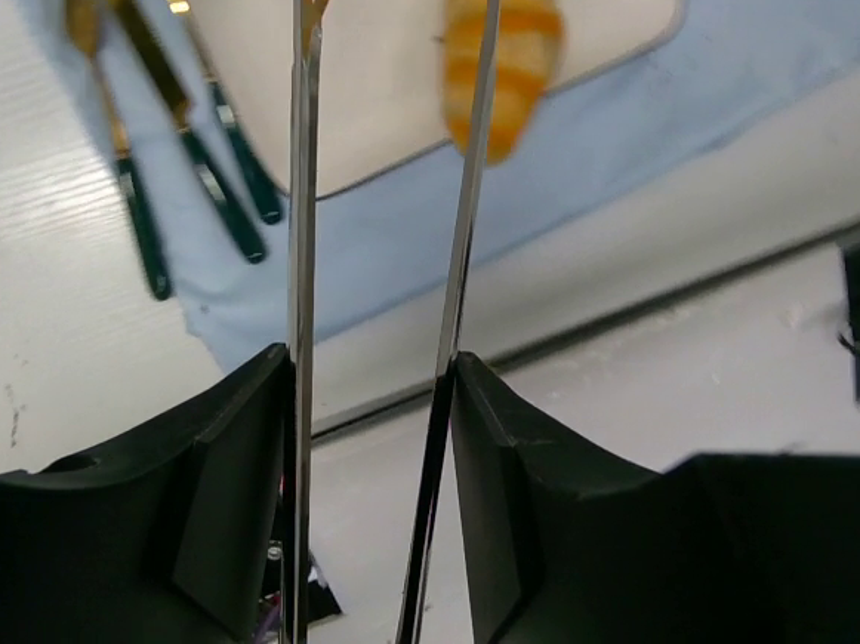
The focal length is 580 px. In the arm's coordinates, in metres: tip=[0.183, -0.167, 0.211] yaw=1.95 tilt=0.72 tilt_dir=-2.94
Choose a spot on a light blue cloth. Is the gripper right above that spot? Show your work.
Light blue cloth: pixel (774, 21)
Going straight down, the gripper lands at: (330, 262)
Offset right in the image ≈ 0.271 m
Offset up in the image ≈ 0.148 m
Image right, in the arm's axes = (cos(yaw), sin(yaw)) = (cos(1.95), sin(1.95)) = (-0.370, 0.929)
Image up, in the arm's axes = (-sin(yaw), cos(yaw)) = (-0.929, -0.370)
Move = offset right × image right + offset up × image up = 0.271 × (-0.370, 0.929) + 0.148 × (-0.929, -0.370) = (-0.238, 0.197) m
New position = tip + move = (0.183, -0.167) + (-0.238, 0.197) = (-0.055, 0.030) m
Distance to move = √((-0.238)² + 0.197²) = 0.309 m
Lined up (within 0.02 m)? 0.309 ≥ 0.02, so no
